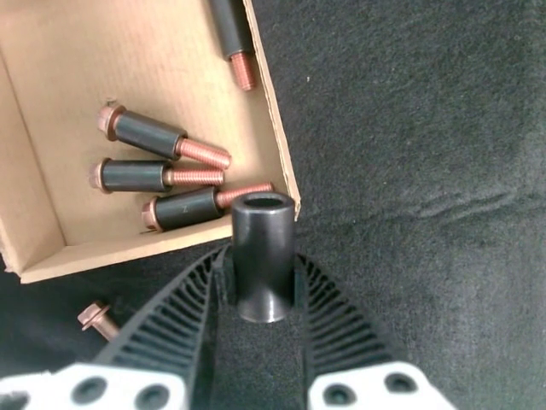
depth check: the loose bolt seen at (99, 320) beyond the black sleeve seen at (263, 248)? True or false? True
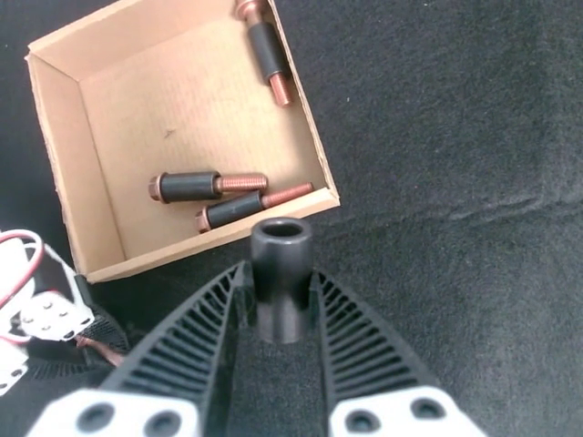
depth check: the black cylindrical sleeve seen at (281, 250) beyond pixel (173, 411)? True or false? True
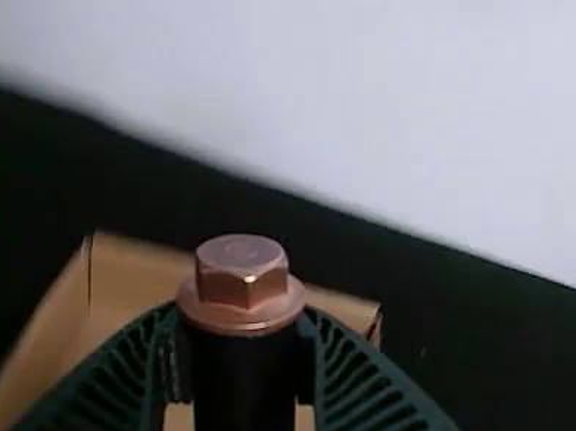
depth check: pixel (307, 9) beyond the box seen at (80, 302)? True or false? True
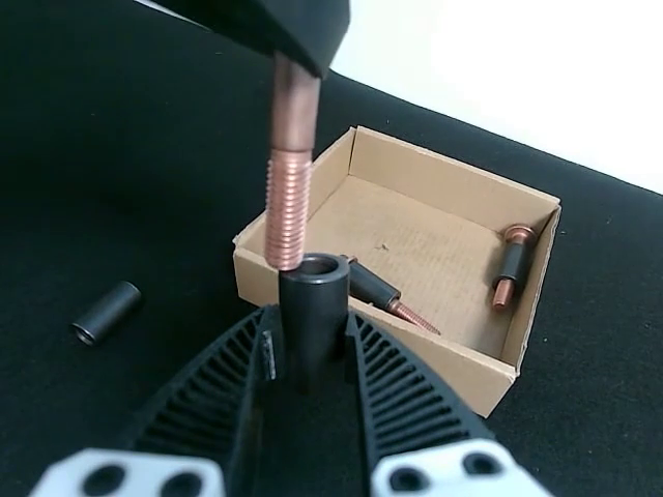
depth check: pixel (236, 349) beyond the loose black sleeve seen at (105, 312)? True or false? False
